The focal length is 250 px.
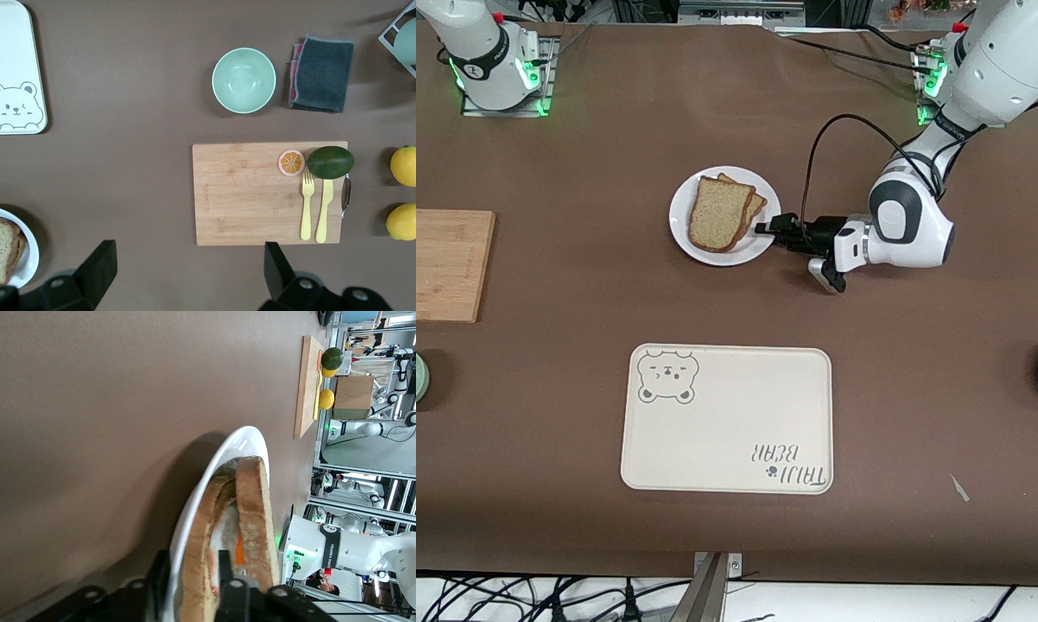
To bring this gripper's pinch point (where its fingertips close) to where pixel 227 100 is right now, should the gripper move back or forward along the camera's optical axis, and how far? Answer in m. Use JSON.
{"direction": "forward", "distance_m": 0.349}

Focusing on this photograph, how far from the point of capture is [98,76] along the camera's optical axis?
0.54 meters

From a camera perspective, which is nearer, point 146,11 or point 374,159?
point 146,11

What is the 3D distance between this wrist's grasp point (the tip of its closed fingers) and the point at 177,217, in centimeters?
43.9

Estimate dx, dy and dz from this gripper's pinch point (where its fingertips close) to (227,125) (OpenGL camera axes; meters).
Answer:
(0.049, 0.126, -0.383)

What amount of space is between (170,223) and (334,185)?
379mm

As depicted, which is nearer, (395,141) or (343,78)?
(343,78)

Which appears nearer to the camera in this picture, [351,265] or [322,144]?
[322,144]

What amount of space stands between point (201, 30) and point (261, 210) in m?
0.41

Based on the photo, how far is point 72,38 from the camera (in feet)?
1.72

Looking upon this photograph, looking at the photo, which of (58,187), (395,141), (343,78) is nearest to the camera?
(343,78)

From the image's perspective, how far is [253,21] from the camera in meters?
0.51

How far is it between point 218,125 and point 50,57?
0.39 m

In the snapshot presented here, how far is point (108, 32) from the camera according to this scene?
51.9 cm

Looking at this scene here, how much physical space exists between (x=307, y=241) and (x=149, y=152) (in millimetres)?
418

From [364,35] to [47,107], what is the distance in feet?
2.25

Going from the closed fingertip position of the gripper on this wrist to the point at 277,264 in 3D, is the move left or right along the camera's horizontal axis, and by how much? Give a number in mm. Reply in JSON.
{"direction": "right", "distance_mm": 44}

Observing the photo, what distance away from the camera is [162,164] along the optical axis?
0.57 meters

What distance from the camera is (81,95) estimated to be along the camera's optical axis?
54.5 centimetres

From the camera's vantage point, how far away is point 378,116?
532 millimetres

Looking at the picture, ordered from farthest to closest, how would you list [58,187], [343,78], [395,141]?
[58,187], [395,141], [343,78]

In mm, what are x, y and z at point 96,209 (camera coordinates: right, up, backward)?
(-269, -126, -593)

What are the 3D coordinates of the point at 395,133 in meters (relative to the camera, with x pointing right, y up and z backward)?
(0.401, 0.049, -0.537)

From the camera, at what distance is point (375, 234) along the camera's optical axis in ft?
1.90

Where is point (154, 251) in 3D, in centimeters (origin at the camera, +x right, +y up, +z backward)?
(-13.4, -23.0, -60.8)

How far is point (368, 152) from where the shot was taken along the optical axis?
21.51 inches

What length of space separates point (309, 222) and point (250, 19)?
0.45 m
